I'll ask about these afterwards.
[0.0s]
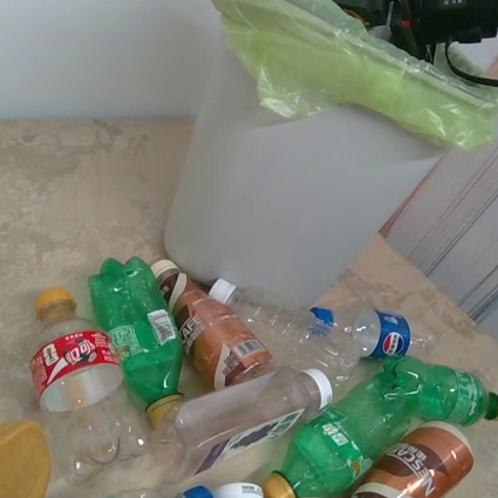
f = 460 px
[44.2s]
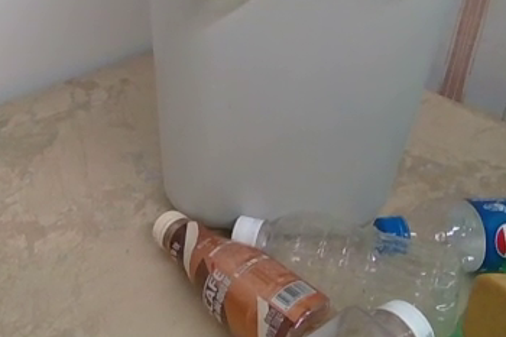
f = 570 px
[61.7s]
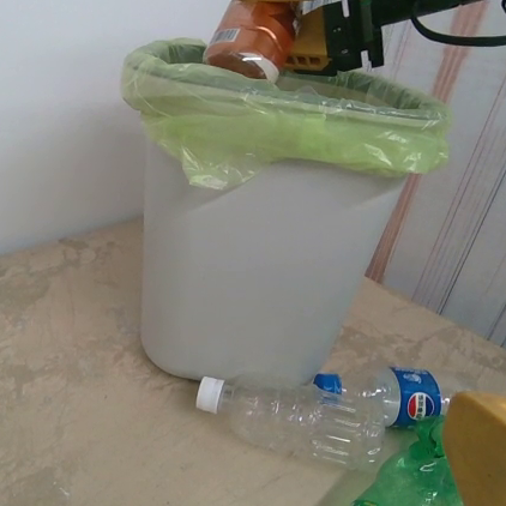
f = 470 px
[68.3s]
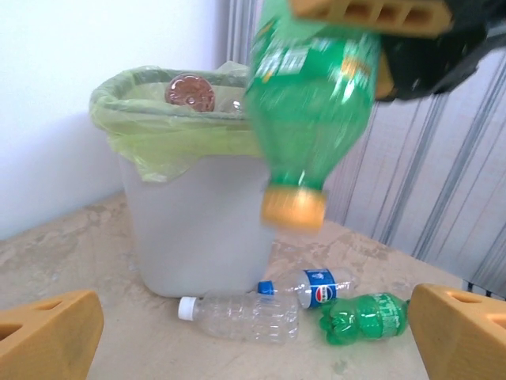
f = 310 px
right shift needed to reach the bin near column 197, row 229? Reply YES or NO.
NO
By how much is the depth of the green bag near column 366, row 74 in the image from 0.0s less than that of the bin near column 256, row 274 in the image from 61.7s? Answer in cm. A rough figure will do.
8
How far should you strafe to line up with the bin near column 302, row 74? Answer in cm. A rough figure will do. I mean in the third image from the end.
9 right
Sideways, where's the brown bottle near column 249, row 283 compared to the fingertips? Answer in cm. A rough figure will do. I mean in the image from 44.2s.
5 right
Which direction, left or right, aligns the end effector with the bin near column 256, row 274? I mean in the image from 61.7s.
right
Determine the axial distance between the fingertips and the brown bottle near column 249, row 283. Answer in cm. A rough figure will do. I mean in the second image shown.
21
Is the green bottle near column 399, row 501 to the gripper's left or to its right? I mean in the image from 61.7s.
right
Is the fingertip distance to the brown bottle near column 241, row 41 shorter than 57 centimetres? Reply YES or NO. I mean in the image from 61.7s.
YES
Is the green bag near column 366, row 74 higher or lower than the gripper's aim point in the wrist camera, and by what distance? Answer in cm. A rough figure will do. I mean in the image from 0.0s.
6 up
